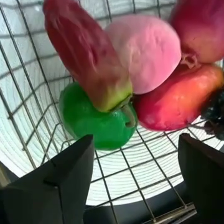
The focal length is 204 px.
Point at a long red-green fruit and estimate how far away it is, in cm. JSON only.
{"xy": [86, 53], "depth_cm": 15.3}
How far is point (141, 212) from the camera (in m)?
0.33
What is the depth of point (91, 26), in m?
0.15
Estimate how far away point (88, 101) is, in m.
0.19
